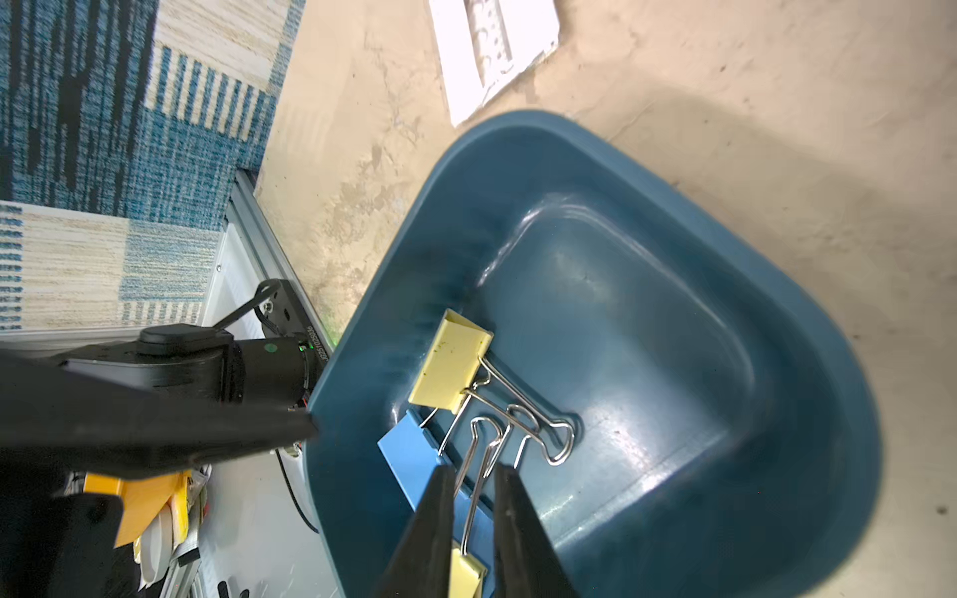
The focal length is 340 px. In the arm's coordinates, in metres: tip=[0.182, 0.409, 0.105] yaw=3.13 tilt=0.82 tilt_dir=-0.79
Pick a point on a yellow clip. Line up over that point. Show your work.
Yellow clip: at (460, 343)
Spot straight below the gripper: (586, 419)
Error right in the picture ≈ -0.061 m
Error up in the picture ≈ 0.033 m
Picture right, in the arm's axes = (cos(yaw), sin(yaw)) = (cos(3.13), sin(3.13)) = (-1.000, 0.012)
Picture up, in the arm's axes = (-sin(yaw), cos(yaw)) = (-0.012, -1.000)
Move = error right * picture right + error up * picture up = -0.061 * (-1.000, 0.012) + 0.033 * (-0.012, -1.000) = (0.061, -0.034) m
Goal = tip + move = (0.182, 0.409) + (0.061, -0.034) = (0.243, 0.375) m
Length of the move = sqrt(0.061^2 + (-0.034)^2) = 0.070 m
Lined up already (within 0.02 m)? 0.070 >= 0.02, so no
